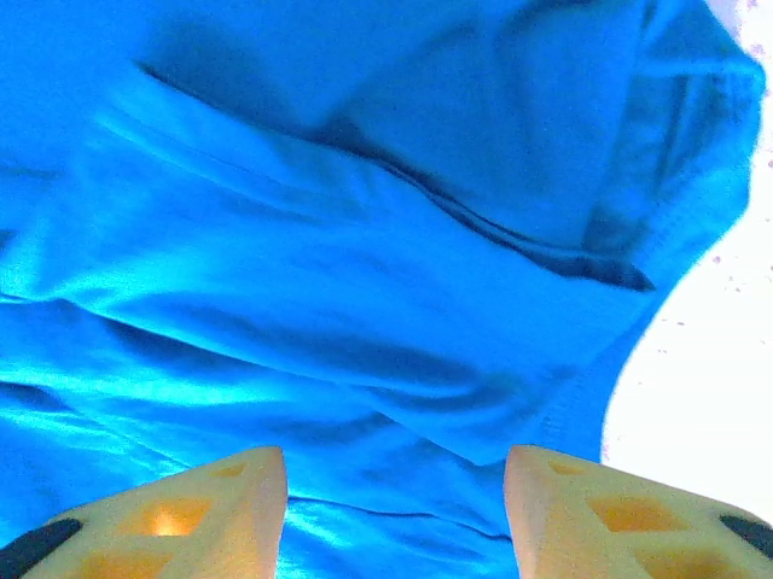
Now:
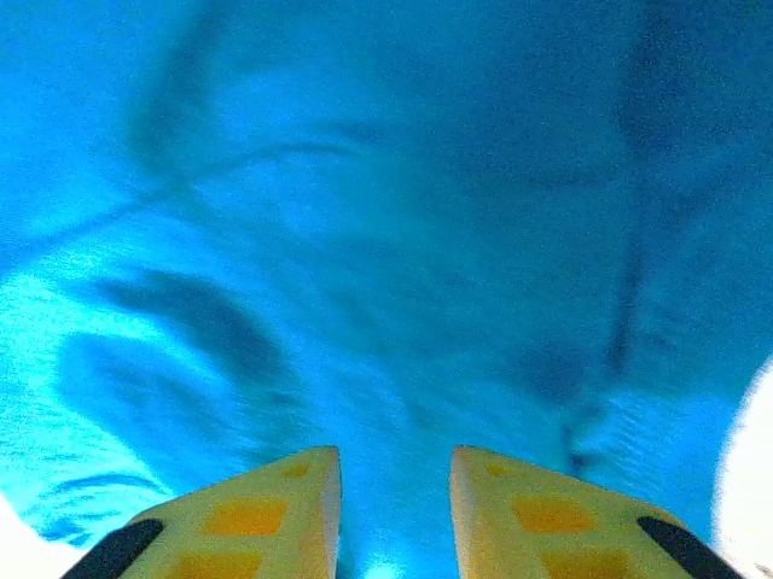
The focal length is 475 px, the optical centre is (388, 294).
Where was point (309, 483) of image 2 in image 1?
on the gripper
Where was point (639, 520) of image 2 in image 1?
on the gripper
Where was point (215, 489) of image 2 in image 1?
on the gripper
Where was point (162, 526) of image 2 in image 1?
on the gripper
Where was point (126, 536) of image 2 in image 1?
on the gripper
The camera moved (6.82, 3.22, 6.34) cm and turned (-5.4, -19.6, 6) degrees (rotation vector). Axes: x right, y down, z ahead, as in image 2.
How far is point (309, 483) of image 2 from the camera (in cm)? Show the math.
Same point in image 1: it moves with the camera, so can't triangulate
Estimated depth ~ 7.4 cm
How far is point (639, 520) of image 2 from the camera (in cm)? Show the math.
Same point in image 1: it moves with the camera, so can't triangulate
Estimated depth ~ 6.2 cm
